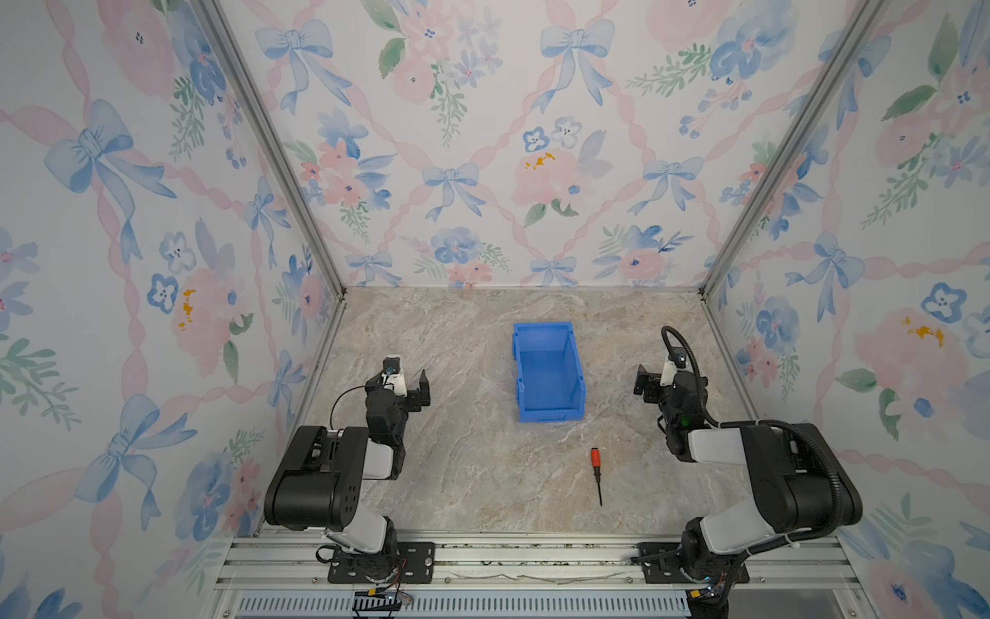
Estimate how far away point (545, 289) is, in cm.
123.9
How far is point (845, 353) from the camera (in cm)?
76.7
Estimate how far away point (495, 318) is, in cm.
115.3
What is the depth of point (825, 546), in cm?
79.1
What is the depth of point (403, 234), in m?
1.107
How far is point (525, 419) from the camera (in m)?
0.911
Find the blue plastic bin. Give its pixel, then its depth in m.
(549, 380), 1.014 m
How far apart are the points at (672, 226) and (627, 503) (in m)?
0.742
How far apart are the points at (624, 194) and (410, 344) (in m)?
0.708
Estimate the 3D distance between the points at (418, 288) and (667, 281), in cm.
80.5
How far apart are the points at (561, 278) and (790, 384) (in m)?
0.657
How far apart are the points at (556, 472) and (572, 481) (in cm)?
3.9
